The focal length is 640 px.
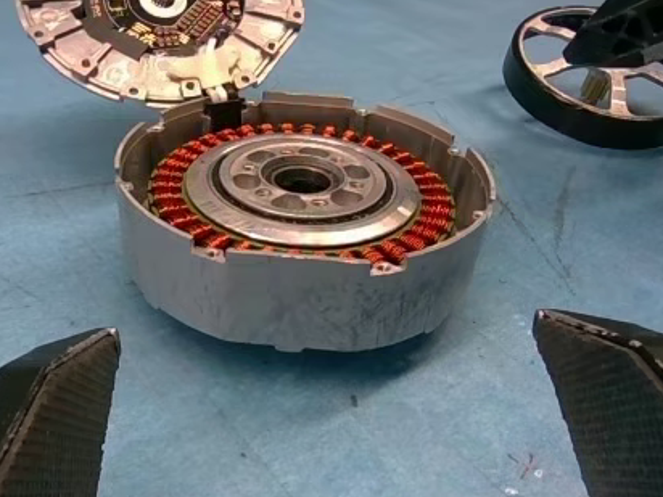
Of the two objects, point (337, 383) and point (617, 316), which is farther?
point (617, 316)

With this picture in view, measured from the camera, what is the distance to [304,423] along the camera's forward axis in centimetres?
13.7

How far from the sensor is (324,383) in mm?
147

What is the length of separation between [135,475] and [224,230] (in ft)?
0.19

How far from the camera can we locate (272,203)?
157 mm

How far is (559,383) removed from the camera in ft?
0.35

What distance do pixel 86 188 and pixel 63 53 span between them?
4.3cm

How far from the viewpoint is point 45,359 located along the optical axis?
0.263 ft

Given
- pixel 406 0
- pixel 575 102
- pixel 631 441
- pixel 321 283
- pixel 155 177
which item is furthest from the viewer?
pixel 406 0

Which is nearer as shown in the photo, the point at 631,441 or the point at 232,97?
the point at 631,441

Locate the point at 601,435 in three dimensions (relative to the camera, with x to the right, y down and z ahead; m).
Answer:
(0.037, 0.026, 0.091)

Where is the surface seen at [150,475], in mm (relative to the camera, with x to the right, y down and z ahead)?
(-35, 45, 121)

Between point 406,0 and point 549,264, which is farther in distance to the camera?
point 406,0

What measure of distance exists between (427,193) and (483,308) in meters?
0.04

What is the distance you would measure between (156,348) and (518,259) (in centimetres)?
11.2

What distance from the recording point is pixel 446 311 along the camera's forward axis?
156mm

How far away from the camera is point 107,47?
188mm

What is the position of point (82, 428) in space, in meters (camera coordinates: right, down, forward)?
(-0.035, 0.026, 0.087)

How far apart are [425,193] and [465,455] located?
69 millimetres

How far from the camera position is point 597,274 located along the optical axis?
0.647 feet

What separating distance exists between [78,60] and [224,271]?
95 mm

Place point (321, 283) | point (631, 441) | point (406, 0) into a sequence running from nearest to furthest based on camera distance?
point (631, 441), point (321, 283), point (406, 0)

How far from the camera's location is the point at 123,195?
0.14m
